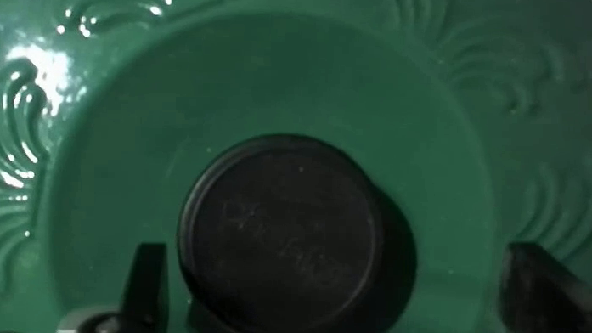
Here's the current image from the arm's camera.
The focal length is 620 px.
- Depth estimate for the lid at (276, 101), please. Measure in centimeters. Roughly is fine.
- 17 centimeters
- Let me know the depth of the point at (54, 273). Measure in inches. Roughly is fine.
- 6 inches
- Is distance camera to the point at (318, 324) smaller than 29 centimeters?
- yes
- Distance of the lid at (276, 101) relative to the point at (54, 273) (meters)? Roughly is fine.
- 0.08 meters
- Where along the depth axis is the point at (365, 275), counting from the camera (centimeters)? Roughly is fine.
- 16 centimeters
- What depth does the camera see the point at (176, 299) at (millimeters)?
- 163 millimeters
